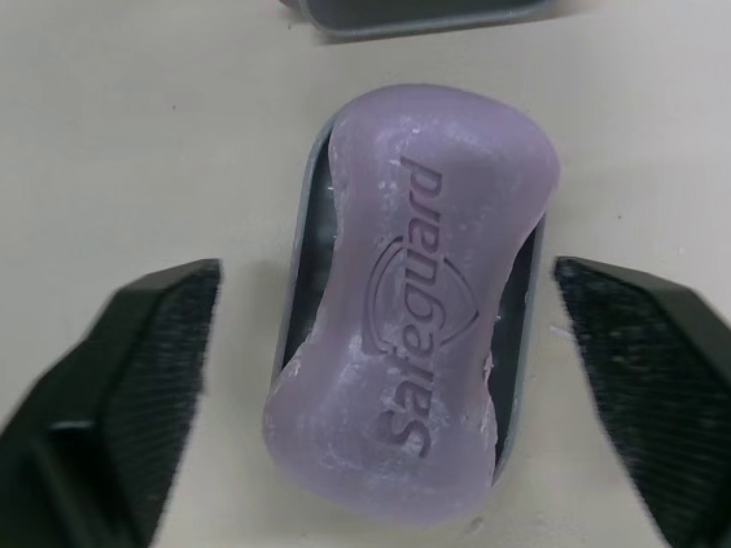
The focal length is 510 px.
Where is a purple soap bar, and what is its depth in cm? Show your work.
Location: (380, 421)
Endpoints: (363, 513), (455, 91)
Span in pixels = √((455 - 363)² + (513 - 91)²) = 432 px
Actual span ≈ 7.7 cm
Depth = focal length · actual span / span in pixels = 510 · 7.7 / 432 = 9.1 cm
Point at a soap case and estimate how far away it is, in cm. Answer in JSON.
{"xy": [316, 211], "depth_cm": 11.7}
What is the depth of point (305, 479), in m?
0.09
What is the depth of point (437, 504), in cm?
8.5
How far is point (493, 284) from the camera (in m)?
0.09
